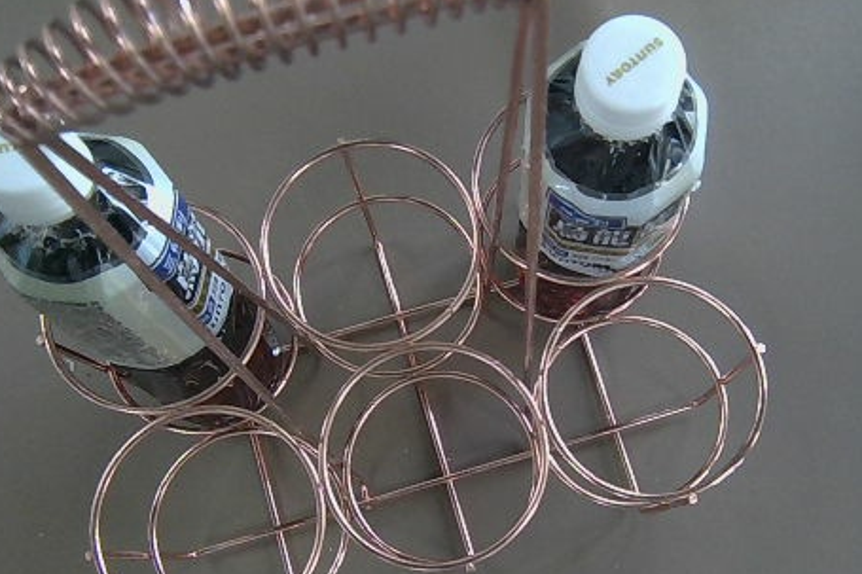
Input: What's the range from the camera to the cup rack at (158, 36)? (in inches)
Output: Approx. 5.2 inches.
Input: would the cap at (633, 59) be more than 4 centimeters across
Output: No.
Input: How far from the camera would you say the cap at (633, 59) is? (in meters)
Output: Approx. 0.248 meters.
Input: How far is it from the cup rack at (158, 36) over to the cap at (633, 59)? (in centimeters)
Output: Approx. 15.3 centimeters.
